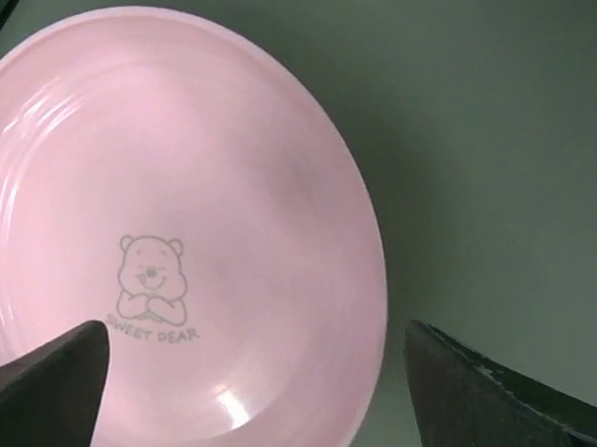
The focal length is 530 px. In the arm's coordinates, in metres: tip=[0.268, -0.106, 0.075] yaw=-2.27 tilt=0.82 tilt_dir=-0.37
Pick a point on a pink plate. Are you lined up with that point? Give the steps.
Pink plate: pixel (142, 178)
Where the gripper would land if lowered vertically: (302, 301)
Offset right in the picture ≈ -0.069 m
Offset up in the picture ≈ 0.046 m
Picture right, in the arm's axes = (cos(yaw), sin(yaw)) = (cos(-2.27), sin(-2.27)) = (-0.644, -0.765)
Picture up, in the arm's axes = (-sin(yaw), cos(yaw)) = (0.765, -0.644)
Move = offset right × picture right + offset up × picture up = -0.069 × (-0.644, -0.765) + 0.046 × (0.765, -0.644) = (0.080, 0.023) m
New position = tip + move = (0.268, -0.106) + (0.080, 0.023) = (0.348, -0.083) m
Length of the move = √(0.080² + 0.023²) = 0.083 m
Lined up (within 0.02 m)? 0.083 ≥ 0.02, so no
